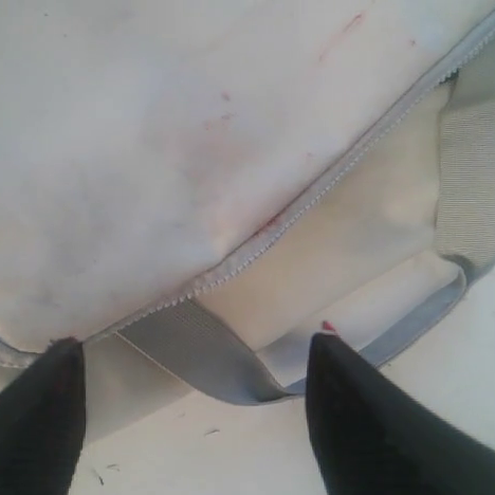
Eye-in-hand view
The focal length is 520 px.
Input: Quick sanity check: is the grey webbing strap at <475, 185> closer than 10 centimetres to the end effector tips?
Output: No
